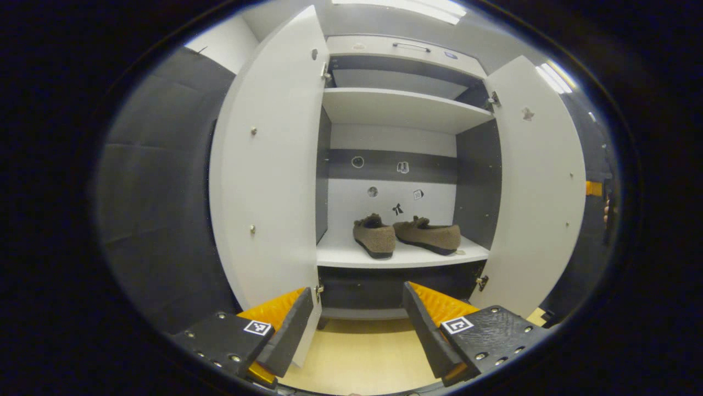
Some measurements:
Q: Estimate the camera's range to the surface at (344, 177). Measure in inches. Round it. Leave out the unit.
A: 25
Q: Roughly how far is the surface at (272, 137) from the surface at (435, 172) in the actual scene, in inches? Round it. Leave out the unit.
A: 24
Q: How far off is the surface at (254, 201) from whoever took this picture, in inches? Round it. Leave out the unit.
A: 6
Q: Which of these two is further from the camera: the surface at (272, 139), the surface at (345, 67)?
A: surface at (345, 67)
Q: Tell me the distance between the camera and the surface at (272, 137). Measure in inches. Round it. Leave out the unit.
A: 7
Q: Where along the depth axis is the surface at (432, 195), counting from the camera, in inches? Round it. Leave out the unit.
A: 25
